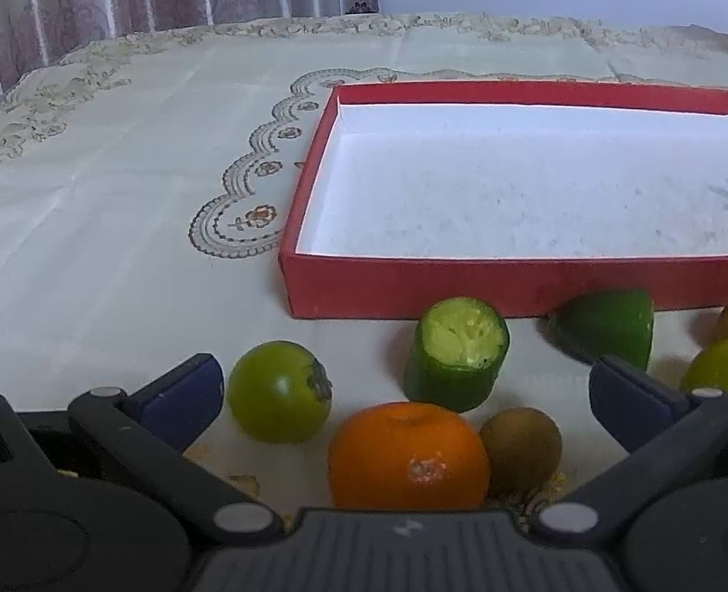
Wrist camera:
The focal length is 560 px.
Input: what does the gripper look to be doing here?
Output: Probably picking up produce to put in the box
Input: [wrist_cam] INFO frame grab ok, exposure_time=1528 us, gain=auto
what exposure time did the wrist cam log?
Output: 1528 us
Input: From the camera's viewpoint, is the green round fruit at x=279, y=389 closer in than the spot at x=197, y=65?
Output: yes
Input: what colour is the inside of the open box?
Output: White
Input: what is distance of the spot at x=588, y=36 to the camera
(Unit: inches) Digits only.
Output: 21.3
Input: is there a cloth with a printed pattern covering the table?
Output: Yes, there is
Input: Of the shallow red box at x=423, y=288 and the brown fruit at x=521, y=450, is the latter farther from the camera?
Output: no
